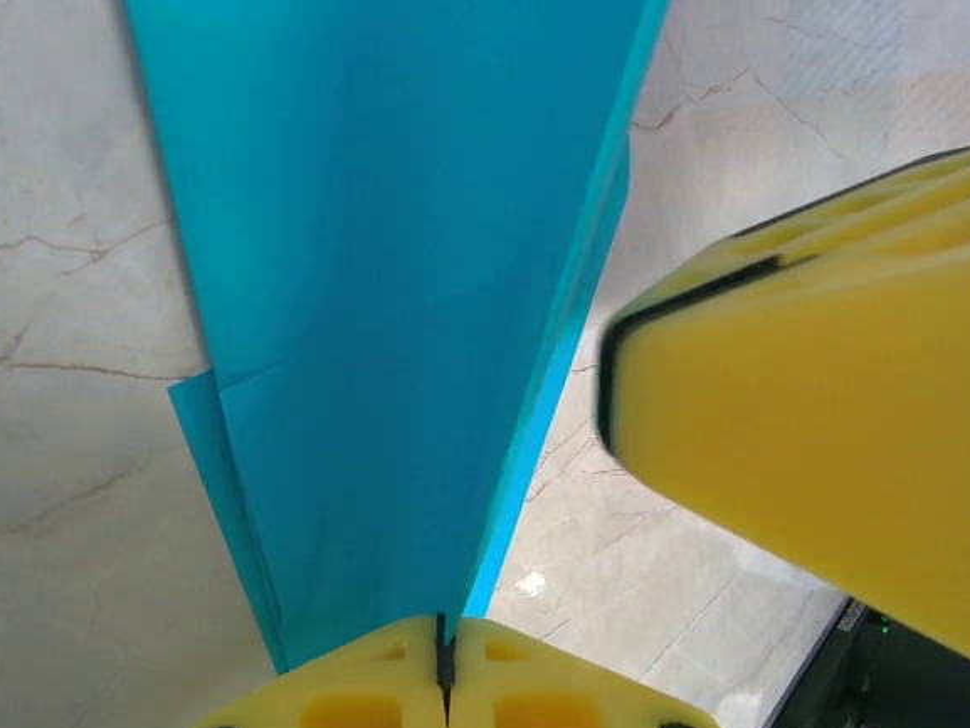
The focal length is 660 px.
The gripper's remaining advance to be level with the teal paper at [392, 168] is 0.030 m.
Centering the tool tip on the teal paper at [392, 168] calls for a sideways translation of 0.008 m left.
To point straight at the teal paper at [392, 168], the robot's hand shifts in its camera picture up.
